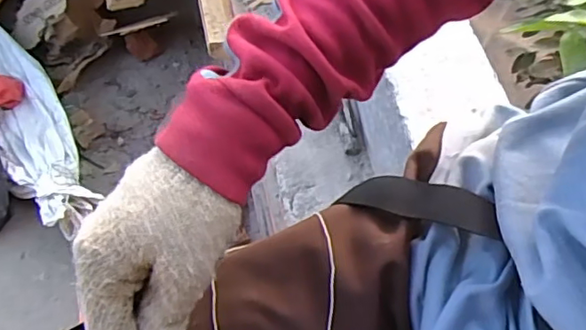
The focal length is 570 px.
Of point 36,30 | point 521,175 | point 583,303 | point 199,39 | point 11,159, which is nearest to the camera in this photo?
point 583,303

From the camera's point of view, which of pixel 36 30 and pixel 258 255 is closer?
pixel 258 255

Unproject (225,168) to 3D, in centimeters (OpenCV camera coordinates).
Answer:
(-3.2, 0.2, 27.1)

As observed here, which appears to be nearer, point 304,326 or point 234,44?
point 234,44

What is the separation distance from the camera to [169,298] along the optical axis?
0.905ft

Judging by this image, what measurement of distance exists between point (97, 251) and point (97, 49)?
1.102 m

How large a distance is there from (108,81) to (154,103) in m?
0.119

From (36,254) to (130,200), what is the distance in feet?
3.082

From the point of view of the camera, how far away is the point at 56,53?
1.251 m

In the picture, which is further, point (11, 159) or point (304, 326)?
point (11, 159)

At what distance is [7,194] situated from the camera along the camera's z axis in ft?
3.469

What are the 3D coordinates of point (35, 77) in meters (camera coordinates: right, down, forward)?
(-0.527, -0.179, 1.150)

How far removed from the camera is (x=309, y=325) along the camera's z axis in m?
0.338

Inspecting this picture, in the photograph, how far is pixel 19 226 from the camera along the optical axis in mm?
1094

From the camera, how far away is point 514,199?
319 millimetres

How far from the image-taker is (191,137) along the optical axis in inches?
10.57

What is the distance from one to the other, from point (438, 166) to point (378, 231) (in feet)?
0.203

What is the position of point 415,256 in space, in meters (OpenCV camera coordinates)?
(0.075, 0.056, 0.349)

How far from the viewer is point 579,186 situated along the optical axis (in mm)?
289

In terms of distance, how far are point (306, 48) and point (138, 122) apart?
1.008 m

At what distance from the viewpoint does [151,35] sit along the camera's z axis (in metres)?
1.295

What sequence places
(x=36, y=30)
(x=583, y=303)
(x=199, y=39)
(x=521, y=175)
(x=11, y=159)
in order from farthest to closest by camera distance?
(x=199, y=39), (x=36, y=30), (x=11, y=159), (x=521, y=175), (x=583, y=303)

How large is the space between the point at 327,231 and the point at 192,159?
129 mm
